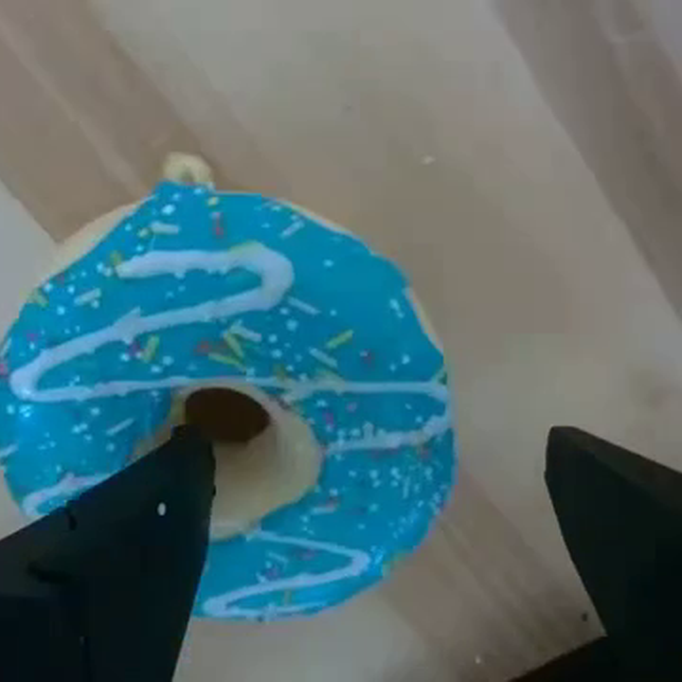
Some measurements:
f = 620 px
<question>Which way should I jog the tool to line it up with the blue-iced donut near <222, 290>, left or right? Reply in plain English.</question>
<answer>The lateral correction needed for the blue-iced donut near <222, 290> is to the left.</answer>
